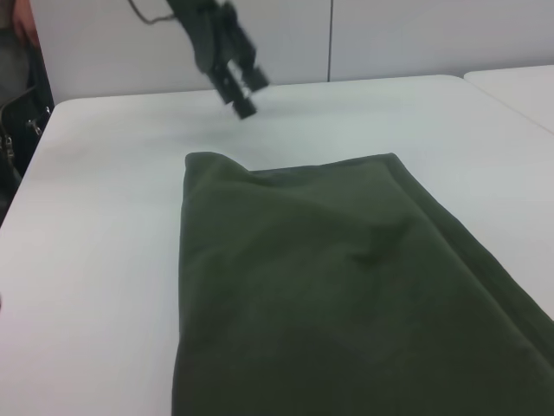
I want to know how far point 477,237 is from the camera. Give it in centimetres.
44.7
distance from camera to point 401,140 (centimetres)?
62.6
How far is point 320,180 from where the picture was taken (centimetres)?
53.2
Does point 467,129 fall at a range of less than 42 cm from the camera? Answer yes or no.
no
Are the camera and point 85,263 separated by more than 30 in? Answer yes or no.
no
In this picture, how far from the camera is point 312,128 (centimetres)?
66.2
